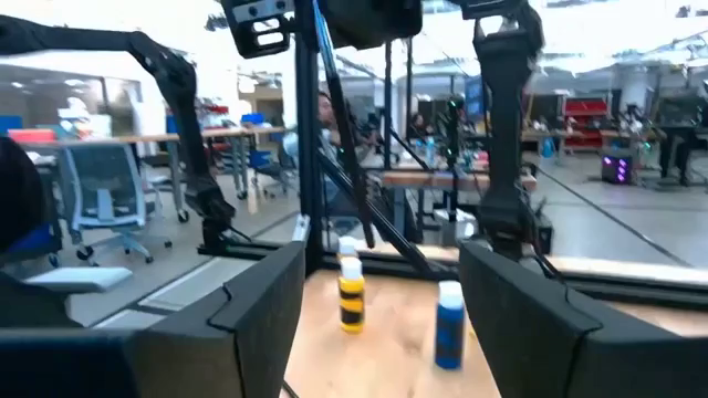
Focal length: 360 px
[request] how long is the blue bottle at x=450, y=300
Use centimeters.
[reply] 10.3 centimeters.
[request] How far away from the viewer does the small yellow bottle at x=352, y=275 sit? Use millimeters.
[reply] 487 millimeters.
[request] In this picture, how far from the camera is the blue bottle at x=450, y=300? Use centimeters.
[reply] 40.9 centimeters.
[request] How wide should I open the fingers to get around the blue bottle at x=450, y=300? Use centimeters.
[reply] 3.1 centimeters.
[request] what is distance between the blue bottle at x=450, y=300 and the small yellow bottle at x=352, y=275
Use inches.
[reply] 5.4 inches.
